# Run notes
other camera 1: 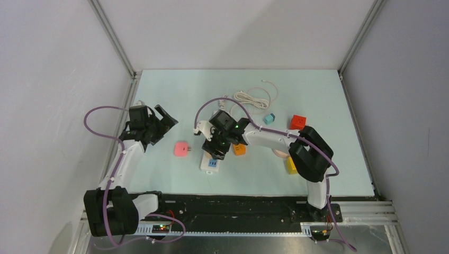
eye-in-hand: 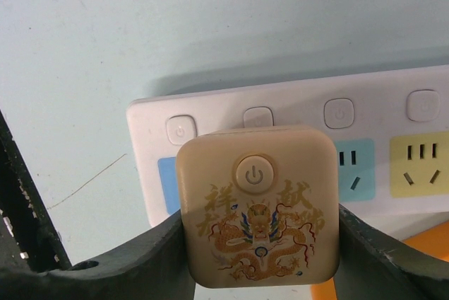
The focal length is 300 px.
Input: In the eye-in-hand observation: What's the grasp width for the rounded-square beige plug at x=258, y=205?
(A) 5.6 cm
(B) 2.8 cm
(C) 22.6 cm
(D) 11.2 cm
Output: A
